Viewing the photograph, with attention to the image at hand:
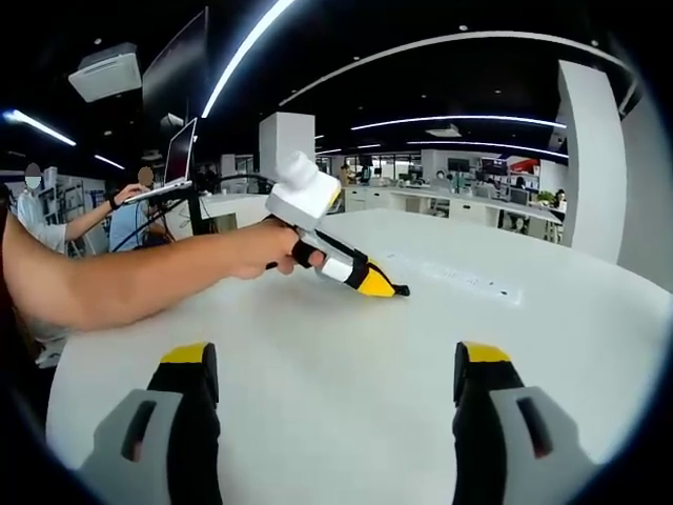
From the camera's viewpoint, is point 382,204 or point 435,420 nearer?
point 435,420

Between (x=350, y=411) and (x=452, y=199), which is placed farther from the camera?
(x=452, y=199)

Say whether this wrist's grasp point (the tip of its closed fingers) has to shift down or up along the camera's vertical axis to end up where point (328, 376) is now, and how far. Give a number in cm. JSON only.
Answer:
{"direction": "down", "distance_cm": 4.8}

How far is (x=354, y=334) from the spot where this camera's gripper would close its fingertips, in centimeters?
9.4

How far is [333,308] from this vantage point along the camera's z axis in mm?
263

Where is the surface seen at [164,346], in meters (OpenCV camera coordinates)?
(-0.187, 0.104, 0.172)

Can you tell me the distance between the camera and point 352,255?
29.4 centimetres

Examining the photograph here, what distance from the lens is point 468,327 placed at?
0.207m

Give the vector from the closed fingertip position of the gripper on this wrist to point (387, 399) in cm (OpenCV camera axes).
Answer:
(2.8, 5.6, 1.0)

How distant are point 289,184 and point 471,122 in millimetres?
5323

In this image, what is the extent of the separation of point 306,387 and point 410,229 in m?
0.578

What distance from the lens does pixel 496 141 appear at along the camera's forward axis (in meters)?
3.739

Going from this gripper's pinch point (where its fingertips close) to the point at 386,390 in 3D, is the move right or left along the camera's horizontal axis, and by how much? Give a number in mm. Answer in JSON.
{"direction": "right", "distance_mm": 28}

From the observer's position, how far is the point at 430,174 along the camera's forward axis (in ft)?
14.826

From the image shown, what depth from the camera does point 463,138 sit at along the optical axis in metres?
4.262

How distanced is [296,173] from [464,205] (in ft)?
7.313

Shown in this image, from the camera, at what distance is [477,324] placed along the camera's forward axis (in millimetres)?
209

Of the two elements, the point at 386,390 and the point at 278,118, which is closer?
the point at 386,390

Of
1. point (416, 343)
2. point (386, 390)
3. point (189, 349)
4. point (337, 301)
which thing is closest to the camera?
point (189, 349)

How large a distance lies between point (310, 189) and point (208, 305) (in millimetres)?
205

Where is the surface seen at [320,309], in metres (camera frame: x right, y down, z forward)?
(-0.019, 0.071, 0.261)

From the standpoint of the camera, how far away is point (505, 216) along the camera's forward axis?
2.758 metres

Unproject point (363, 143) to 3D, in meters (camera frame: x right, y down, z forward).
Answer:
(0.698, -2.715, 5.110)

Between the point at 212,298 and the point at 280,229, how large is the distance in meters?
0.153

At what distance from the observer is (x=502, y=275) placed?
0.321m

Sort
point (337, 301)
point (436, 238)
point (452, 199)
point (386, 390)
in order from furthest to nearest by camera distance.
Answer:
point (452, 199)
point (436, 238)
point (337, 301)
point (386, 390)

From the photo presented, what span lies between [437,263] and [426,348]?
24.0 cm
